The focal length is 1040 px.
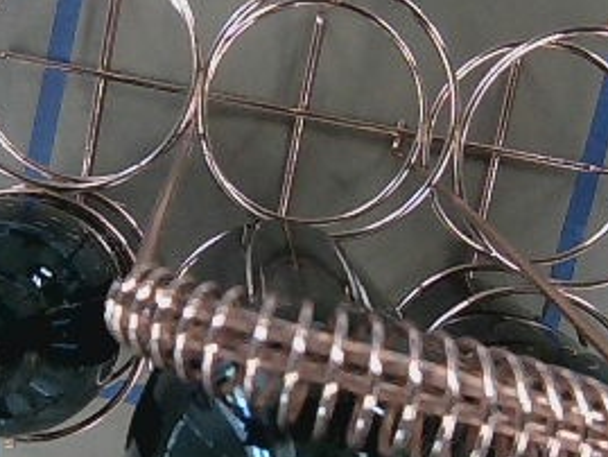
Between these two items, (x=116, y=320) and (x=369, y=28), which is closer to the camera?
(x=116, y=320)

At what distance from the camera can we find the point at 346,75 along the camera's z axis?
462 mm

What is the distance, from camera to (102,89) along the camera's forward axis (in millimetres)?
454

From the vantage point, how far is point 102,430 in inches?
18.51

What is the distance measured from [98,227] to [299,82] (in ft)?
0.51

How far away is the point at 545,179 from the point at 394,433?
34.5cm

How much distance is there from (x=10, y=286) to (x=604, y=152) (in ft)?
0.98

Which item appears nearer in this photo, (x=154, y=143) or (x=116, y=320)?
(x=116, y=320)

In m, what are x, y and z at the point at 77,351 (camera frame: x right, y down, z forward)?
(-0.063, 0.035, 0.289)

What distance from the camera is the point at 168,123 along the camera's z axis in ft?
1.51

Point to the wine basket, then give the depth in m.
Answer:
(301, 105), 0.460 m

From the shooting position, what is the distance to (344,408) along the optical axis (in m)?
0.15

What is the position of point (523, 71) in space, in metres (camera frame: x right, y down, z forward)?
(0.096, -0.069, 0.469)

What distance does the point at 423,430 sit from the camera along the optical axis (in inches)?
5.75

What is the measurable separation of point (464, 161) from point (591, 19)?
82 mm

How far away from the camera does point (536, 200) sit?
1.557 feet

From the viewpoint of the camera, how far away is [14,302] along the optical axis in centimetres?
26.1

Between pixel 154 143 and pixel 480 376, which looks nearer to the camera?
pixel 480 376
